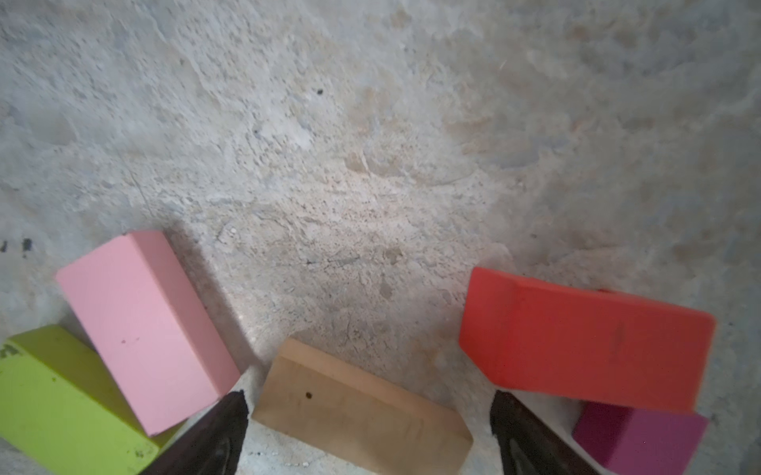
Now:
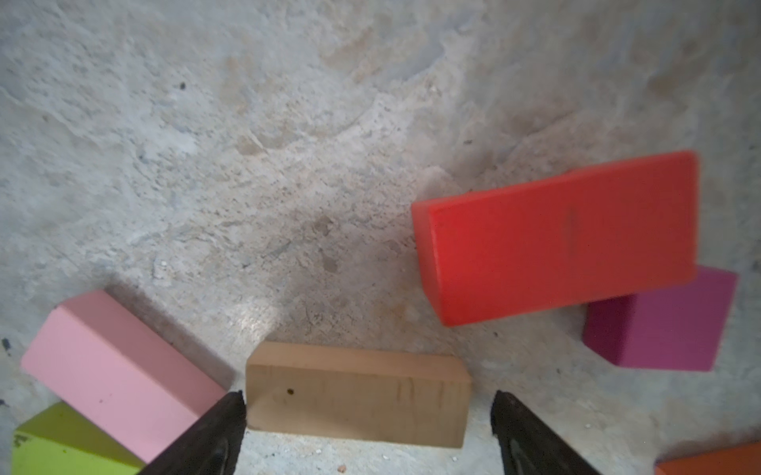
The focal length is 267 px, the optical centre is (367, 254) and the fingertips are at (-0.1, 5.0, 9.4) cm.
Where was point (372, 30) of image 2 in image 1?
[490, 120]
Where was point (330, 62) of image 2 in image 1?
[449, 129]
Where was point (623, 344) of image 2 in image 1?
[614, 449]
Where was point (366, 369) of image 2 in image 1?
[386, 399]
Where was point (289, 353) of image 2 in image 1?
[318, 358]
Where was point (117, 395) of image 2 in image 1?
[144, 342]
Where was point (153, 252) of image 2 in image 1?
[227, 216]
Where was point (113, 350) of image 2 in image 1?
[162, 295]
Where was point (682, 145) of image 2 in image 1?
[685, 303]
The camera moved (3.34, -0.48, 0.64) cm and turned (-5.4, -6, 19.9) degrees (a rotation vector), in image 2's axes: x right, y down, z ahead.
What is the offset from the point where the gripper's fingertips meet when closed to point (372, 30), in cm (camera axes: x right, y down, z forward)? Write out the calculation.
Same point in image 1: (490, 120)
Lens distortion: small
Corrected for the turn = (490, 120) rotated by (5.4, 6, -19.9) degrees = (469, 36)
Disparity in x = 469 - 372 = 97 px
Pixels from centre = 469 - 367 = 102 px
Depth = (focal length * move right - pixels from centre * move ahead) / disparity = (267 * 3.34 - 102 * 0.64) / 97 = (891.78 - 65.28) / 97 = 826.5 / 97 = 8.5 cm
Right of the camera ~ 0.2 cm
Down from the camera ~ -6.7 cm
Offset = (right, down, depth) - fingertips = (0.2, -6.7, 8.5) - (-0.1, 5.0, 9.4) = (0.3, -11.7, -0.9) cm
Between the fingers? no
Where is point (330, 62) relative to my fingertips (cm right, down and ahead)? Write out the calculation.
Same point in image 1: (449, 129)
Lens distortion: small
Corrected for the turn = (449, 129) rotated by (5.4, 6, -19.9) degrees = (429, 65)
Disparity in x = 429 - 330 = 99 px
Pixels from centre = 429 - 367 = 62 px
Depth = (focal length * move right - pixels from centre * move ahead) / disparity = (267 * 3.34 - 62 * 0.64) / 99 = (891.78 - 39.68) / 99 = 852.1 / 99 = 8.6 cm
Right of the camera ~ -1.2 cm
Down from the camera ~ -5.8 cm
Offset = (right, down, depth) - fingertips = (-1.2, -5.8, 8.6) - (-0.1, 5.0, 9.4) = (-1.1, -10.8, -0.8) cm
Between the fingers? no
